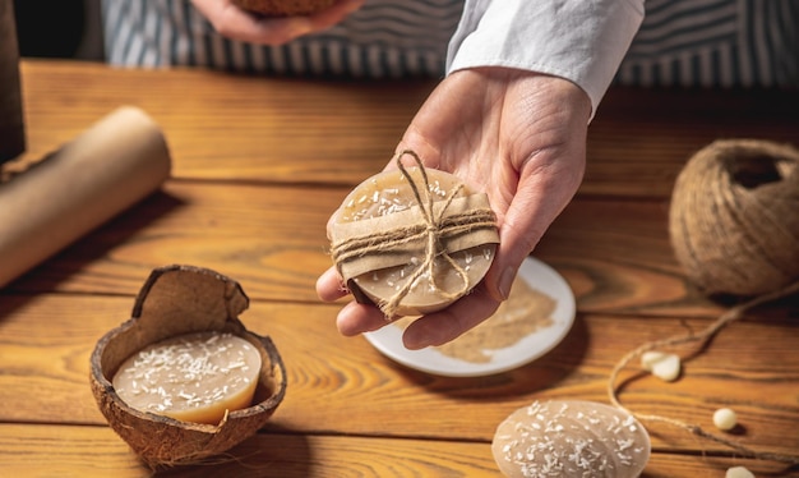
The white ceramic plate at (498,357) and the coconut piece at (170,320) are 18.2 centimetres apart.
The depth of the coconut piece at (170,320) is 85.4 centimetres.
A straight line from pixel (406,220) to pixel (781,367) would be 25.6 centimetres long.
In the real scene, pixel (372,312) and pixel (259,279) are separated by 19.7 centimetres, point to point.
When pixel (406,220) and pixel (259,279) are compared by distance to the camera, the closer is pixel (406,220).
In camera coordinates, the white ceramic plate has a depth of 90.0 centimetres.
The depth of pixel (372,312) is 78.7 centimetres.
Along the camera's viewing axis, pixel (781,367) is 90.9 centimetres out.
